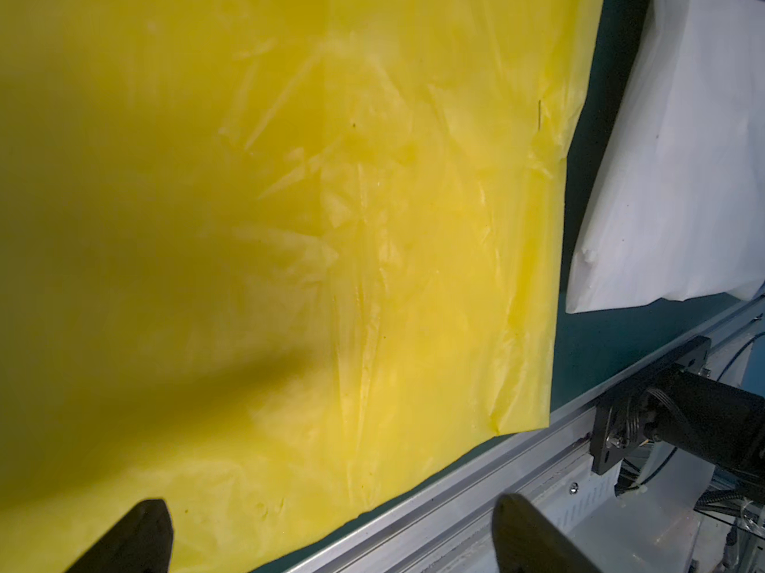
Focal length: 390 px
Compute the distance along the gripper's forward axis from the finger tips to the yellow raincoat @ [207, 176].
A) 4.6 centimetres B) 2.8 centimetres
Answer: A
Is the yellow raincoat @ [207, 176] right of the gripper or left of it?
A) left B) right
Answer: A
